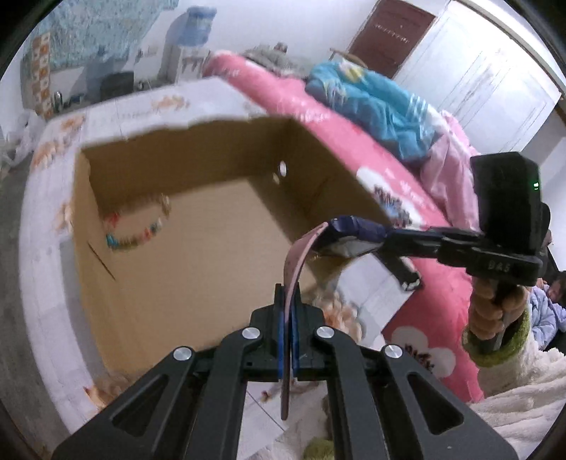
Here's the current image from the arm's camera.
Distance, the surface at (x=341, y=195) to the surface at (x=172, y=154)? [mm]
Roughly 224 mm.
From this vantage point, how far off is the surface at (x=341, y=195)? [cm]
Roughly 27.7 cm.
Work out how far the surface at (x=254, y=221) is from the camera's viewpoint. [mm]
Roughly 302 mm.
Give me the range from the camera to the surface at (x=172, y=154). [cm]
Roughly 22.8 cm.
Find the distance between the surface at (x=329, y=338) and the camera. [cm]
Roughly 7.4 cm.
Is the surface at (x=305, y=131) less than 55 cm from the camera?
Yes.
